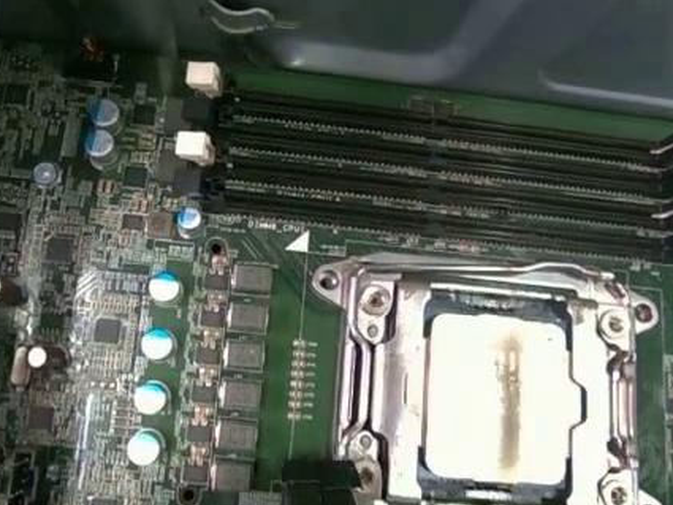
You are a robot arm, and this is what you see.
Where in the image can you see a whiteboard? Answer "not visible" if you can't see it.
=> not visible
So how far away from us is the shiny silver cpu in this picture in centimeters? No need to be exact. Answer in a sentence. Answer "not visible" if you can't see it.
=> Judging by eye, the shiny silver cpu is 17 centimeters from the camera.
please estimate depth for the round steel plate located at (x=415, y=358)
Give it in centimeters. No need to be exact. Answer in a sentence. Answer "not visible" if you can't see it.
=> not visible
